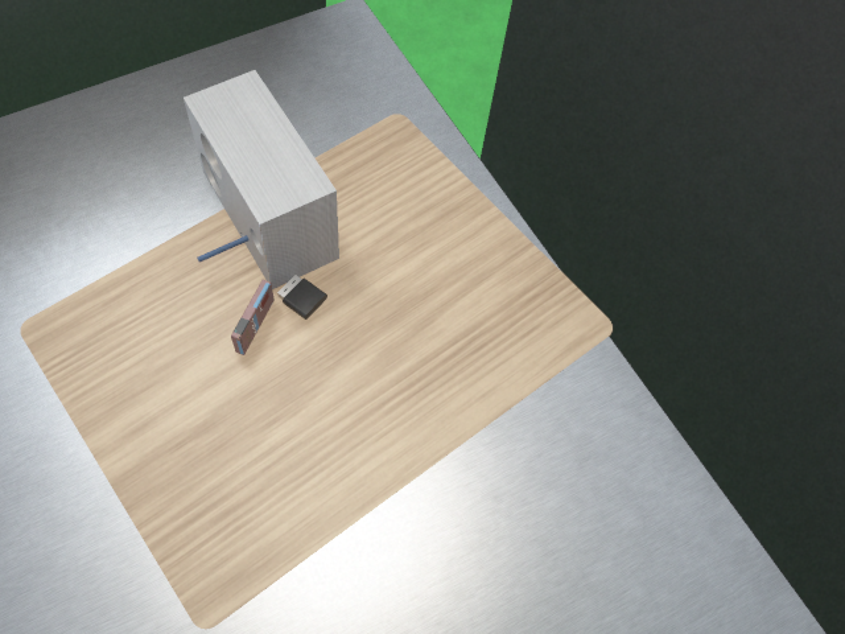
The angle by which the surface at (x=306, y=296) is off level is 0 degrees.
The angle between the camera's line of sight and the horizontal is 61 degrees.
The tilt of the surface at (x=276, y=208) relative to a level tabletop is 1 degree.
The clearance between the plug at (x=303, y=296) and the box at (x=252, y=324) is 0.2 inches.
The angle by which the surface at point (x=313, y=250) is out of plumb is 0 degrees.
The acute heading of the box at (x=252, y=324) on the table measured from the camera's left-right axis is 69 degrees.
